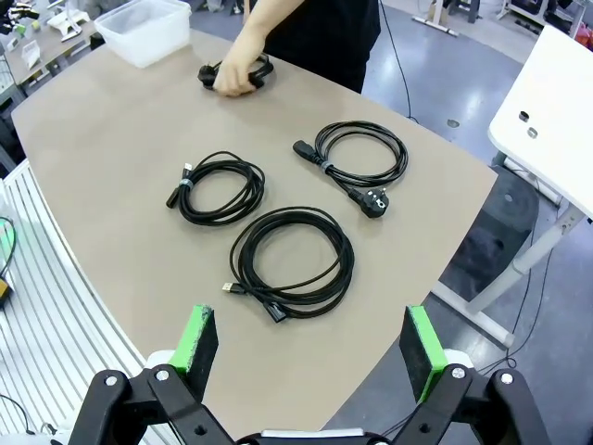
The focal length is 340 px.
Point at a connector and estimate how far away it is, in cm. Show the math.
Pixel: (373, 203)
Endpoints: (368, 191), (369, 217)
Size in the image = √((369 − 368)² + (217 − 191)²) = 26 px
Actual size ≈ 3.7 cm
Depth = focal length × actual size ÷ size in the image = 340 × 3.7 ÷ 26 = 48.4 cm
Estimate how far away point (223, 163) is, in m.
0.530
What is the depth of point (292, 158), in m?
0.549
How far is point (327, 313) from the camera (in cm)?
41.2
